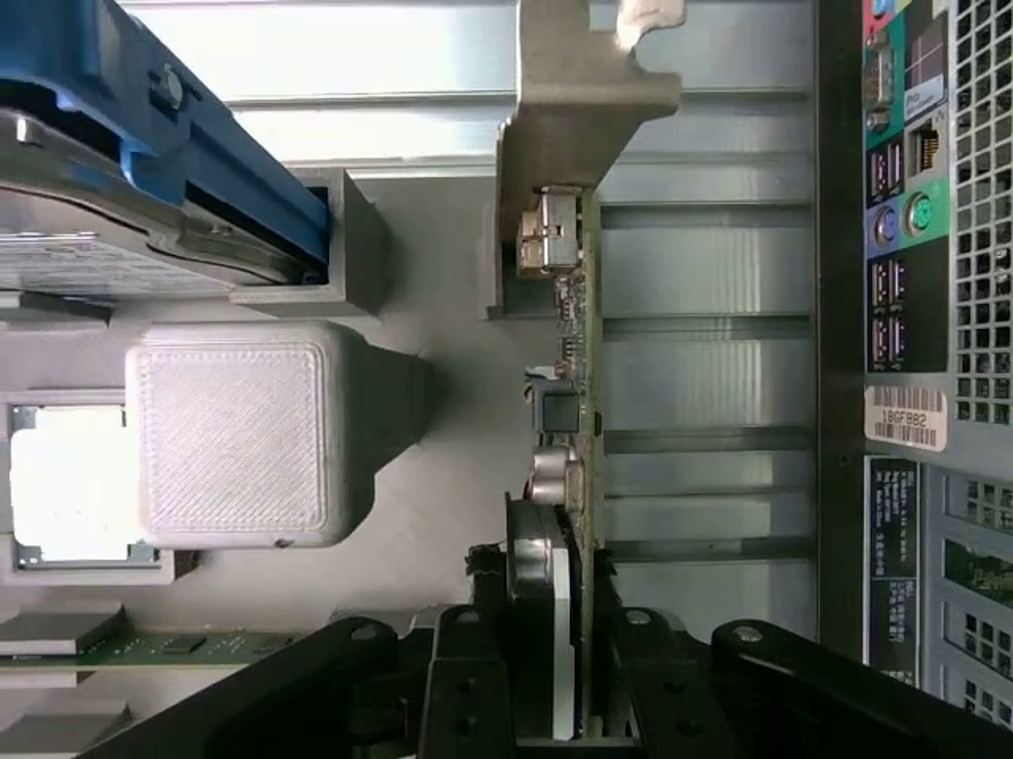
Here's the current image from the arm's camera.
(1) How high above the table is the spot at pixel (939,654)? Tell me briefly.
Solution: Relative to the table, the height of the spot at pixel (939,654) is 0.9 in.
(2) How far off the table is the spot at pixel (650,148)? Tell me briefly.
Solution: The spot at pixel (650,148) is 0.0 in above the table.
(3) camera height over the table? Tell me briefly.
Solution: The lens's height over the table is 8.6 in.
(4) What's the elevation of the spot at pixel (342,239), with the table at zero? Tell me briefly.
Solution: Measured up from the table, the spot at pixel (342,239) is at 1.7 in.
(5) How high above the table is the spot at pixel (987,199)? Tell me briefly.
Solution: Measured up from the table, the spot at pixel (987,199) is at 2.7 in.
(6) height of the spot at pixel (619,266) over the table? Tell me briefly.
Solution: The spot at pixel (619,266) is 0.0 in above the table.
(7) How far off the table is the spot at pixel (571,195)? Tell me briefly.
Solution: Measured up from the table, the spot at pixel (571,195) is at 3.8 in.
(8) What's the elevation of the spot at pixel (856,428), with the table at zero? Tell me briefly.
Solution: The spot at pixel (856,428) is 0.6 in above the table.
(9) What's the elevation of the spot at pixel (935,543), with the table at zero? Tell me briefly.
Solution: Measured up from the table, the spot at pixel (935,543) is at 0.8 in.
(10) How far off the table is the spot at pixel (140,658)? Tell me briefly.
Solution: Measured up from the table, the spot at pixel (140,658) is at 0.9 in.
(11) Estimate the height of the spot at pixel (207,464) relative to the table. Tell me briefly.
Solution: Measured up from the table, the spot at pixel (207,464) is at 5.6 in.
